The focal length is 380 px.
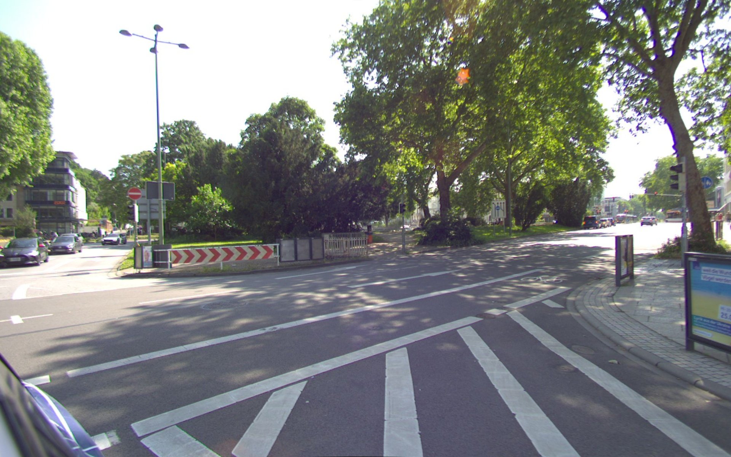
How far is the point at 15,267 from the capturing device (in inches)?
785

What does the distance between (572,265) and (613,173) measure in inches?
1416

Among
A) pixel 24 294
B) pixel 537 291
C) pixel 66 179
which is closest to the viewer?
pixel 537 291

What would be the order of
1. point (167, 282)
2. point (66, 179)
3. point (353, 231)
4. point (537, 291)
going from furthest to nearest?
point (66, 179)
point (353, 231)
point (167, 282)
point (537, 291)

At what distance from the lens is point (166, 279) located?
43.2 feet

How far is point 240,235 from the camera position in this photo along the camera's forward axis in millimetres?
47521

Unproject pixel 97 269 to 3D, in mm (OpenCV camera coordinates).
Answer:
(-13085, 2041, 18951)

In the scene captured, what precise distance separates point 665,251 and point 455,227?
12.0 metres

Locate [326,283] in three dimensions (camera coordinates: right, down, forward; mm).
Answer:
(-883, 1415, 9911)

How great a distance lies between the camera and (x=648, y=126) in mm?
20102

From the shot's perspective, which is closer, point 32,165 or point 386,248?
point 386,248

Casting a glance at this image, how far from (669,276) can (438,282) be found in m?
5.69

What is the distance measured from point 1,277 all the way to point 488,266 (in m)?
19.3

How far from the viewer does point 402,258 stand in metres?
18.2

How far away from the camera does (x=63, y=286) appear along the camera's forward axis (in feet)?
38.9

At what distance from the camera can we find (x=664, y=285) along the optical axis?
822 cm

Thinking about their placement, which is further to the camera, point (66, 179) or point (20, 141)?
point (66, 179)

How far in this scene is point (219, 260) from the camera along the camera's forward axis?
1462cm

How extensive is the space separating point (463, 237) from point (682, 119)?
1325 cm

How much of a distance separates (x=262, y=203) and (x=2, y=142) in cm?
4470

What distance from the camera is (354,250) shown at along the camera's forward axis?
59.0 feet

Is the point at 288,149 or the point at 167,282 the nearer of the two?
the point at 167,282

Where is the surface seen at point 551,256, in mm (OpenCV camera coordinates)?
(7990, 1182, 15833)
